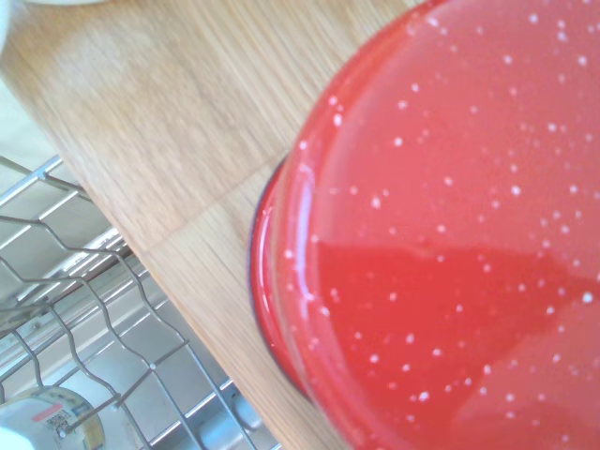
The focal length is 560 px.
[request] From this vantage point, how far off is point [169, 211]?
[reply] The camera sees point [169, 211] at a depth of 0.154 m.
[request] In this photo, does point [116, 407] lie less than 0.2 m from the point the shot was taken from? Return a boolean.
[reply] False
